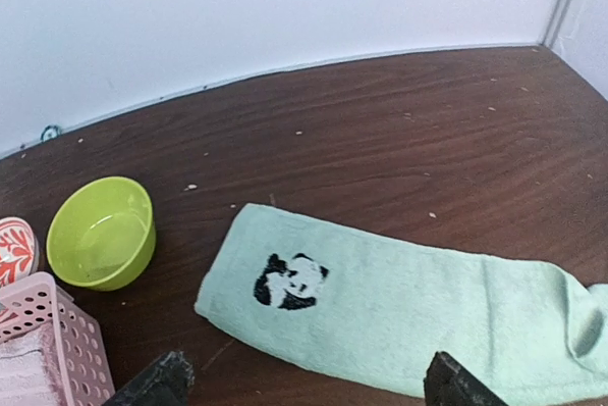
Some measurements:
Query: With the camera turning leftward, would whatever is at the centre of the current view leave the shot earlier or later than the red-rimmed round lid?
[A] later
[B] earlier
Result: B
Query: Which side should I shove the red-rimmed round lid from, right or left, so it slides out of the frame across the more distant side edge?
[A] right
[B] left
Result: B
